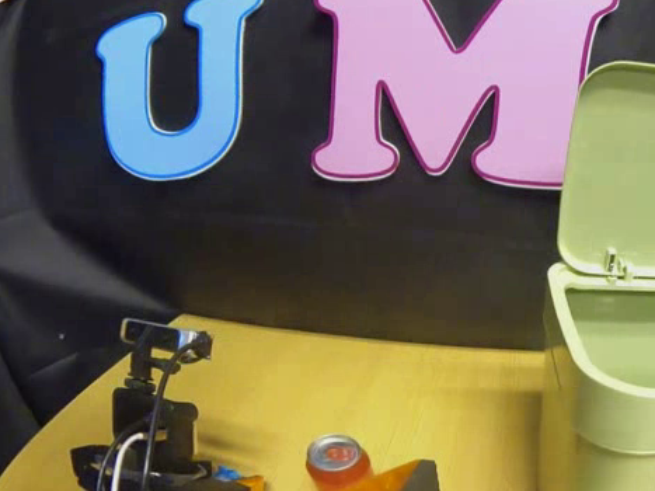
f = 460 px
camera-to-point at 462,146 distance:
51.9 centimeters
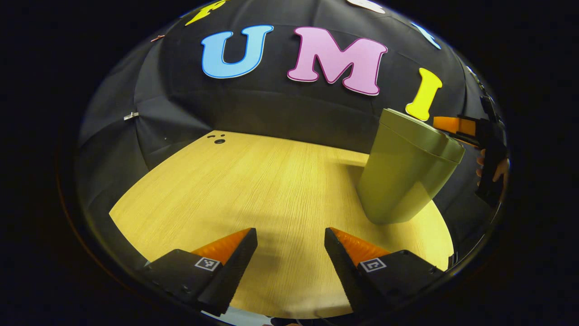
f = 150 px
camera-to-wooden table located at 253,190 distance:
39.9 centimeters
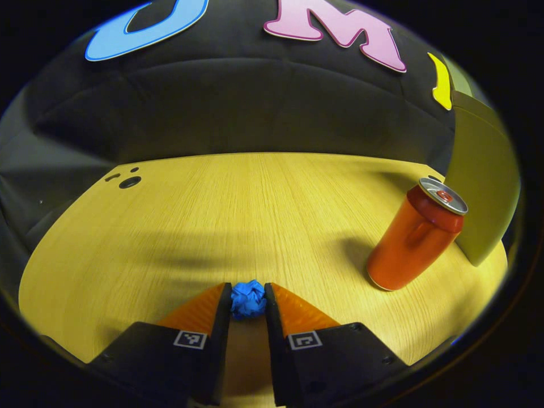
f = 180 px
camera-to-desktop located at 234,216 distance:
23.2 centimeters
